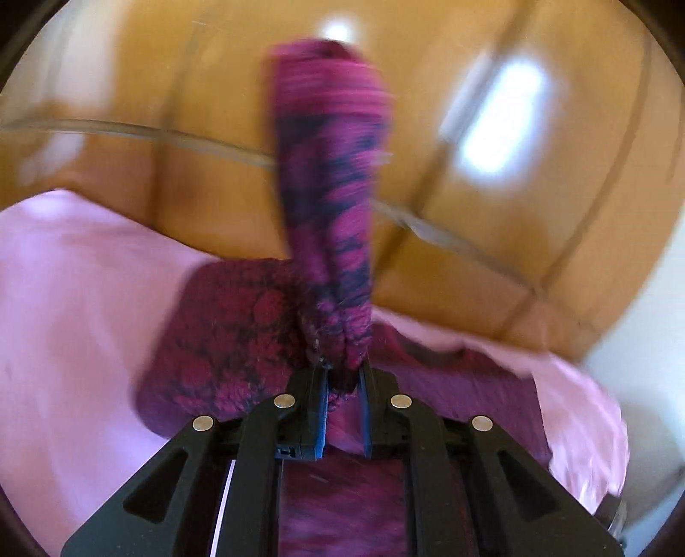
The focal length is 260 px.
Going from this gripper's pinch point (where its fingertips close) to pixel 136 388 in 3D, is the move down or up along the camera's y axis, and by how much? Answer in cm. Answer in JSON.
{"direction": "down", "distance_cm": 5.3}

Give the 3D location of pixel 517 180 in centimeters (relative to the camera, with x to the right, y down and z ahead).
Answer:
(27.8, -16.7, 32.8)

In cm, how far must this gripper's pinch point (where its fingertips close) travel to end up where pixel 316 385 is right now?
4.7

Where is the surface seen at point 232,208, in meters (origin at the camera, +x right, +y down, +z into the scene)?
(-0.155, -0.108, 0.338)

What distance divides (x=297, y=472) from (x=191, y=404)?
0.321 ft

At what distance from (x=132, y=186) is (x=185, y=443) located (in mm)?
432

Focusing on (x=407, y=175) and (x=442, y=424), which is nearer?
(x=442, y=424)

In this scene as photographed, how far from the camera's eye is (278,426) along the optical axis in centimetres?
6.3

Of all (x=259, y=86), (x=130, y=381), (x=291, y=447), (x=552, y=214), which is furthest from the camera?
(x=552, y=214)

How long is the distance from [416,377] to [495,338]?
41.8 centimetres

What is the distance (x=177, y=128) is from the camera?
0.26 meters

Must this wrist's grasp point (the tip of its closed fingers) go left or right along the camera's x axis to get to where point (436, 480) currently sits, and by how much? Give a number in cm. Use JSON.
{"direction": "right", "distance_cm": 2.1}

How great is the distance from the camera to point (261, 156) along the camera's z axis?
0.30 metres

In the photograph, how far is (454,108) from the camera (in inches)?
10.70

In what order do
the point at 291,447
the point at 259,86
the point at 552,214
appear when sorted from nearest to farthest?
the point at 291,447 < the point at 259,86 < the point at 552,214

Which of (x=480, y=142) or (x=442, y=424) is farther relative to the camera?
(x=480, y=142)

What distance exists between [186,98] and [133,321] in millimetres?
291

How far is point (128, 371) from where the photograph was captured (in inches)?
6.73

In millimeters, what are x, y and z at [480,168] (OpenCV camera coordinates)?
(199, -170, 320)

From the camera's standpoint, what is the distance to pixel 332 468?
0.17m

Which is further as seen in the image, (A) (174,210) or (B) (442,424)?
(A) (174,210)

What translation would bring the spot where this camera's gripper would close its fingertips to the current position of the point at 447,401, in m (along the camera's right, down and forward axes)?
(0.112, 0.090, 0.117)

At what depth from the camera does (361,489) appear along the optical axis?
0.545 ft

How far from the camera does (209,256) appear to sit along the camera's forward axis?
35.7cm

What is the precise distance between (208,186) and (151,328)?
20.8 centimetres

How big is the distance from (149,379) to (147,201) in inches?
11.58

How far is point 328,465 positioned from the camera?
17.7 cm
